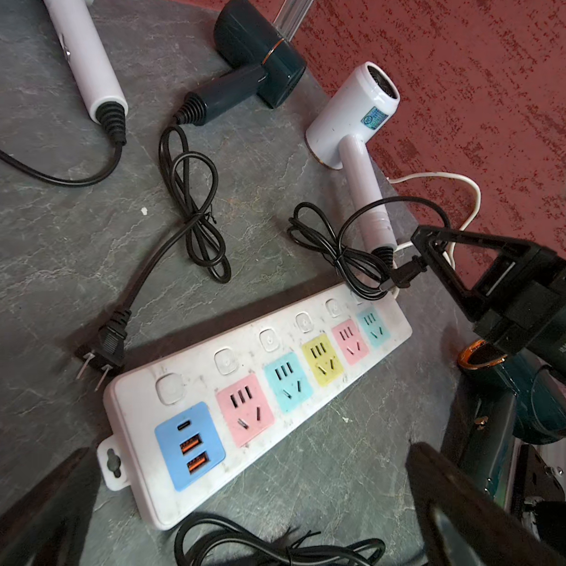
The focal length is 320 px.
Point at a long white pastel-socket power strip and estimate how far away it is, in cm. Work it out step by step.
Position in the image: (200, 411)
Edge pixels: (208, 339), (285, 436)
Span in pixels = √((285 - 208)² + (436 - 339)²) = 124 px
True span ≈ 8.1 cm
Distance from the camera = focal length · true span / span in pixels = 320 · 8.1 / 124 = 20.9 cm
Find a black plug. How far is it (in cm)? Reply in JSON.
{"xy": [100, 354], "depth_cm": 18.7}
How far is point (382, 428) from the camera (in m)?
0.305
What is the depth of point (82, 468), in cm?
8.8
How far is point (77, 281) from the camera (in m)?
0.218
